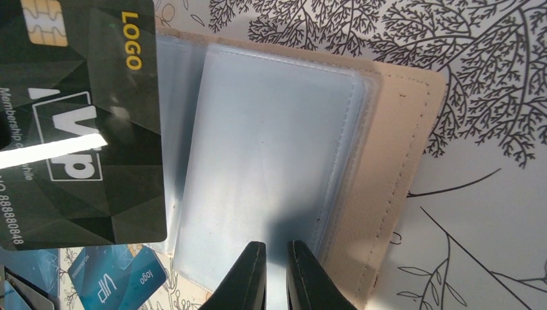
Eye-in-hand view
Q1. Which item is closer to the fingertips of the robot's gripper, the thin leaf @ x=455, y=293 or the blue card @ x=117, y=272?
A1. The thin leaf.

Q2. Does the hand show up to the left of the black card @ x=82, y=174 in the frame? Yes or no?
A2. No.

Q3. Judging by the image, which way, down or up, should the black card @ x=82, y=174 go to reach the blue card @ x=117, y=272?
A3. Down.

Q4. Using the blue card @ x=117, y=272 as the baseline, is the black card @ x=82, y=174 closer to the camera or farther from it?
A4. Closer.

